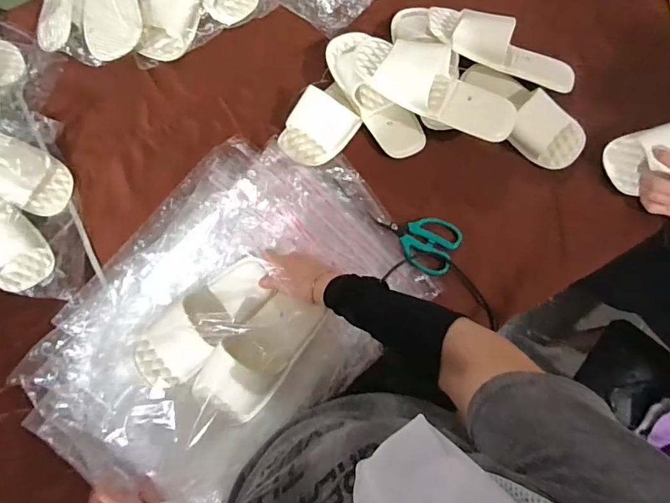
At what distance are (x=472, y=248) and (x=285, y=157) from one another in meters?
0.338

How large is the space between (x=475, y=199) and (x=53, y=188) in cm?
69.3

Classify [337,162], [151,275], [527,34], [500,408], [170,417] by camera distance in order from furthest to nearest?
1. [527,34]
2. [337,162]
3. [151,275]
4. [170,417]
5. [500,408]

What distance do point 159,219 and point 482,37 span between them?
58.0 cm

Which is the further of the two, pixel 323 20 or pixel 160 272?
pixel 323 20

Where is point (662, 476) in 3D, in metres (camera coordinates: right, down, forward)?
(0.149, 0.102, 0.192)

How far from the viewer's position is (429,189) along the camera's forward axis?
714 millimetres

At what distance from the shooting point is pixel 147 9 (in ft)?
2.531

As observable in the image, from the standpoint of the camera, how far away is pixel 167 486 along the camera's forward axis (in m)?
0.593

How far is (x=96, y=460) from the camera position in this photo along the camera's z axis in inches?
23.25

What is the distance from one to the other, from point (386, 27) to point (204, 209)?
487 mm

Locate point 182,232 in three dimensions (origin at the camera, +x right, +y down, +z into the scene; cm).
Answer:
(-22.5, -2.9, 64.6)

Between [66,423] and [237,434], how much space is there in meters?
0.242

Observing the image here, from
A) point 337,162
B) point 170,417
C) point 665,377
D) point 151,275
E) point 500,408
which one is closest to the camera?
point 500,408

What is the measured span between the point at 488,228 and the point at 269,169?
1.197 ft

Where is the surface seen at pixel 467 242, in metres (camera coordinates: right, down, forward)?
(0.216, -0.014, 0.695)

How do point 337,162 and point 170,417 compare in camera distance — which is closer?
point 170,417

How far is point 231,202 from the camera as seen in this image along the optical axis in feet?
2.037

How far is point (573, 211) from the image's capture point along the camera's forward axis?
668 mm

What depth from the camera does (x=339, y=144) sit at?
28.71 inches

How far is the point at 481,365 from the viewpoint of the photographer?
0.384 metres

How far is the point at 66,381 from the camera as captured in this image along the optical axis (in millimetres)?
618

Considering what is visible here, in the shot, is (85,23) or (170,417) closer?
(170,417)
